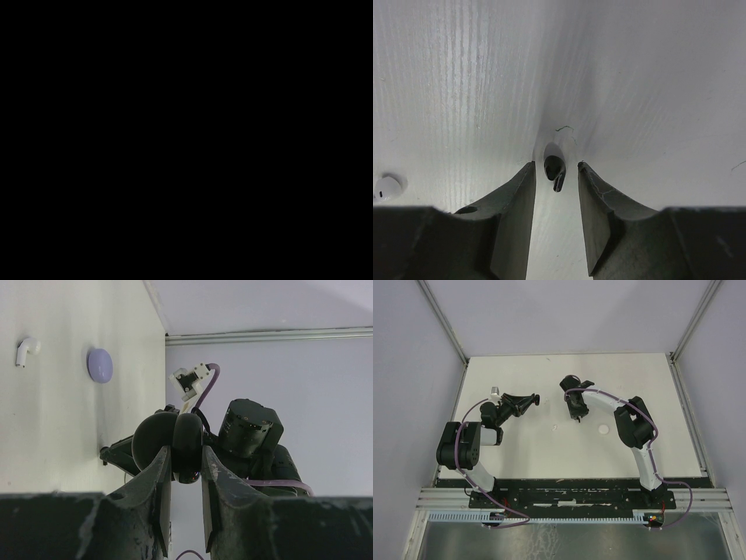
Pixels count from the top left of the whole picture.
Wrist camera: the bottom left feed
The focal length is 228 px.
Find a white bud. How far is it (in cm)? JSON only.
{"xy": [25, 348], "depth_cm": 19.9}
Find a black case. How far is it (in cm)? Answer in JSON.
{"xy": [154, 443], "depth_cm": 15.7}
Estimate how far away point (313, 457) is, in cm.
85.6
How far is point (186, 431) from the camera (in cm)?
13.8
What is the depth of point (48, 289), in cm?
23.7
